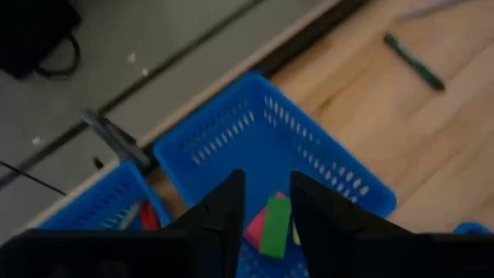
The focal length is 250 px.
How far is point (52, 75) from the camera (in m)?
1.551
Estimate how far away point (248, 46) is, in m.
1.441
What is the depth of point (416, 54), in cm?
26.8
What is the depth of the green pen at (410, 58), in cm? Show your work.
Physical size ≈ 8.6 cm
Edge pixels: (385, 35), (443, 90)
Size in the image = sqrt((443 - 385)^2 + (90 - 35)^2) = 80 px
Distance from the camera = focal length * physical size / size in the image = 250 * 8.6 / 80 = 26.9 cm
